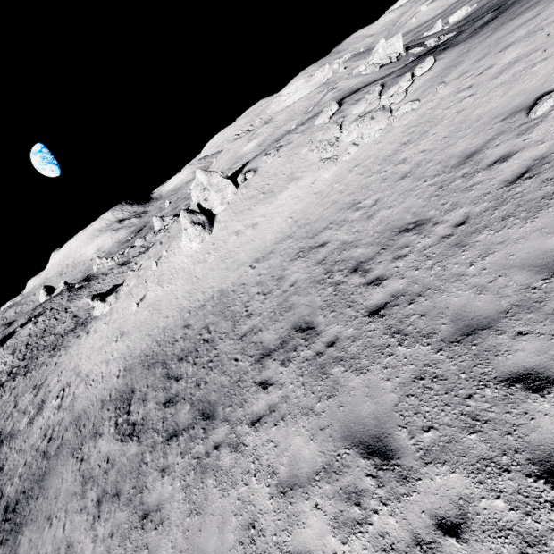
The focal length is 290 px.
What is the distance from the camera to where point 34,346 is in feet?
133

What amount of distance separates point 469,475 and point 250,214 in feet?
58.2

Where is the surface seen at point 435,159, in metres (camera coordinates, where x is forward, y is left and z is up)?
(9.30, -5.15, 3.81)

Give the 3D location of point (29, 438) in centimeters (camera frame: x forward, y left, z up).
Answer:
(1842, 1596, -1041)

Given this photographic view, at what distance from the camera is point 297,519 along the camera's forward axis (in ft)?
15.8

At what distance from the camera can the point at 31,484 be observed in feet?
45.2

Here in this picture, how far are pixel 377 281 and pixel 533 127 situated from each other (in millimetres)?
5168

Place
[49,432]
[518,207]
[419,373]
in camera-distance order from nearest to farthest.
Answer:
1. [419,373]
2. [518,207]
3. [49,432]

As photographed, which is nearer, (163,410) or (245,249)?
(163,410)

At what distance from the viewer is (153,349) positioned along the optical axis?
1643cm

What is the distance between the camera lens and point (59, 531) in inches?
390

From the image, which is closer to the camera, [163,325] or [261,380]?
[261,380]

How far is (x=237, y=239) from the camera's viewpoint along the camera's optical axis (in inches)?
743

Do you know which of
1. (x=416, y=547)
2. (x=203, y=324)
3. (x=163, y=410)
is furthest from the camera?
(x=203, y=324)

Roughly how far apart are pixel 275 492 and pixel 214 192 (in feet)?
69.2

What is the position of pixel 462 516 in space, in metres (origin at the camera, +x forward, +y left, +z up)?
(3.31, -2.16, -2.79)

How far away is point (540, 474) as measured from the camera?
10.1 ft

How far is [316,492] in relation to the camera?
191 inches

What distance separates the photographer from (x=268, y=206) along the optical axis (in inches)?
725

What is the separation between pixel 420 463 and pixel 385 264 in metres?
4.90

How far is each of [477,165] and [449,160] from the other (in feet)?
4.08

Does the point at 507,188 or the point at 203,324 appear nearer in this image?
the point at 507,188

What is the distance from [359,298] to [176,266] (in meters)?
17.6
